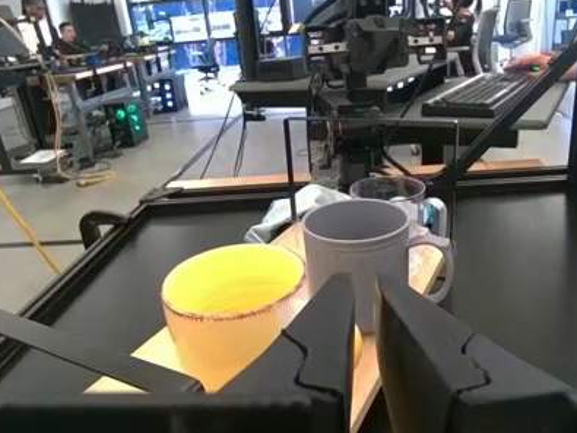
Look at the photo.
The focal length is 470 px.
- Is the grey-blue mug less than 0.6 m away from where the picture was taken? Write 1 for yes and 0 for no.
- 1
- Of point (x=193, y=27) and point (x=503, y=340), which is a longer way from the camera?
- point (x=193, y=27)
